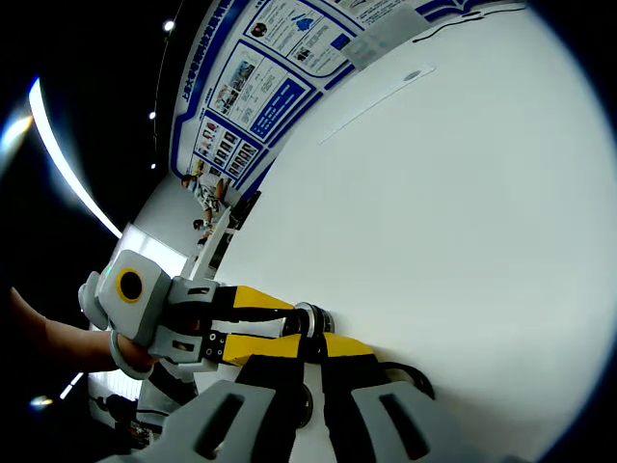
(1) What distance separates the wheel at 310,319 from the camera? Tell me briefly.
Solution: Depth: 126 mm.
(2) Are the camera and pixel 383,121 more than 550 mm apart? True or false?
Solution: false
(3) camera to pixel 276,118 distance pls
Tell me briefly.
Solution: Looks like 2152 mm.
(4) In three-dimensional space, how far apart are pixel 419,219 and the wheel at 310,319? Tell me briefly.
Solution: About 97 mm apart.
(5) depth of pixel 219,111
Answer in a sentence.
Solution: It's about 2149 mm away.
